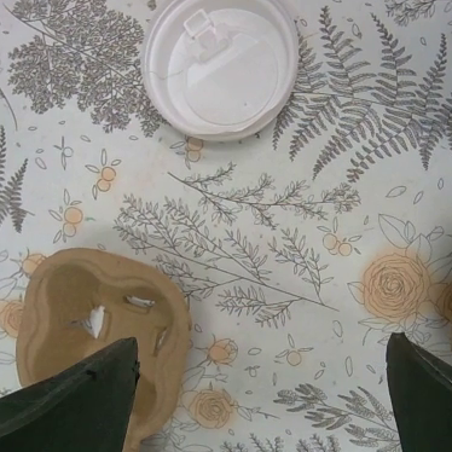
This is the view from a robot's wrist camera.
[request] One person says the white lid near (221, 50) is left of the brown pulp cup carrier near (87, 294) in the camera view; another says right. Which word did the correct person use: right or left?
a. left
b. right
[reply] b.
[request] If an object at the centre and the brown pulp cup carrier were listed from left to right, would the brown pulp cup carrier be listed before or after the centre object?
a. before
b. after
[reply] a.
